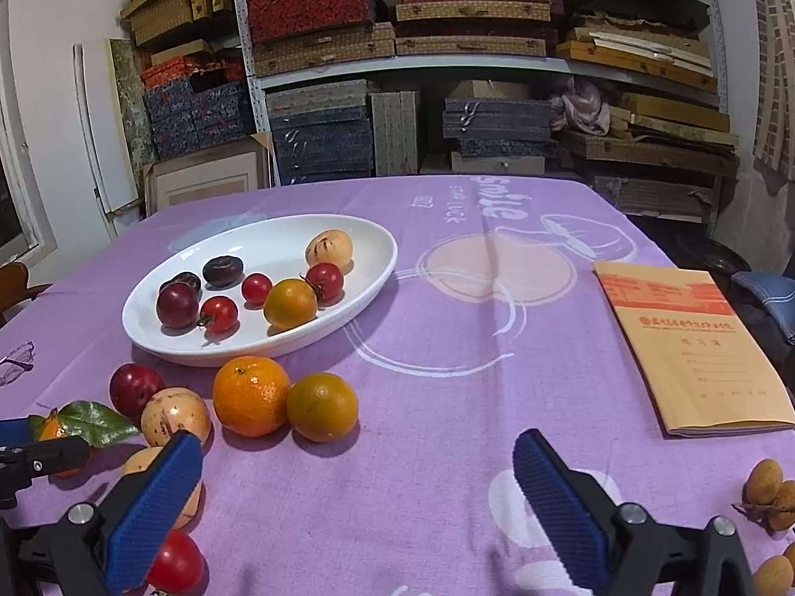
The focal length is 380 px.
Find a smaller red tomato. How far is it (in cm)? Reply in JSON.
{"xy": [220, 313], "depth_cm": 28.0}
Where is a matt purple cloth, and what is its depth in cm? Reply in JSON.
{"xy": [387, 577], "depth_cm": 13.9}
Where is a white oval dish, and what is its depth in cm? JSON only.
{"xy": [268, 246], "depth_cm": 42.2}
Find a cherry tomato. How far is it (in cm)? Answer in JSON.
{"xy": [175, 571], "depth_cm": 12.5}
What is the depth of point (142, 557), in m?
0.07
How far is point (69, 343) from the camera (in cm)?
34.0
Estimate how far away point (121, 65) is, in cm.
115.7
